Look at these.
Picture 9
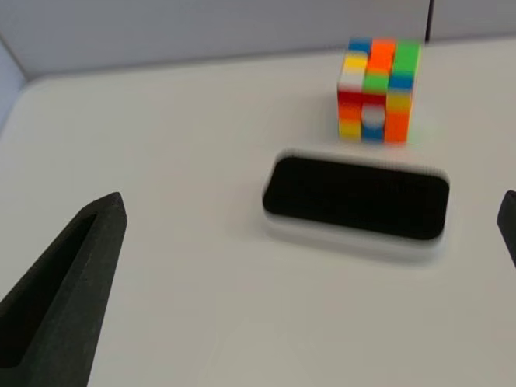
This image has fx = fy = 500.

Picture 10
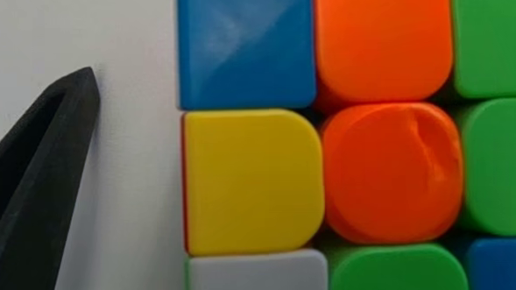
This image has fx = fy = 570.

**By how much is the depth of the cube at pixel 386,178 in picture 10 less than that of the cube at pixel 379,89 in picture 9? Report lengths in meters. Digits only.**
0.30

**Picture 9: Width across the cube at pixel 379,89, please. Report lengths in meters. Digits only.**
0.05

